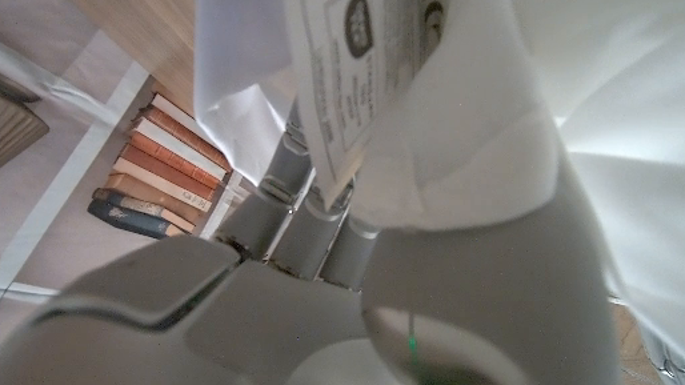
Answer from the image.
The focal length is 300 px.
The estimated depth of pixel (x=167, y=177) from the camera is 0.419 m.
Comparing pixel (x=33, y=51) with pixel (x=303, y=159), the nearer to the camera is pixel (x=303, y=159).
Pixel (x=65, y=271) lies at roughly 0.365 m from the camera.
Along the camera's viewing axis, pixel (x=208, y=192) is 0.460 m out.
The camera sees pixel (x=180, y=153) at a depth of 0.425 m.
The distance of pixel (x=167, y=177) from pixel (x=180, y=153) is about 0.034 m.
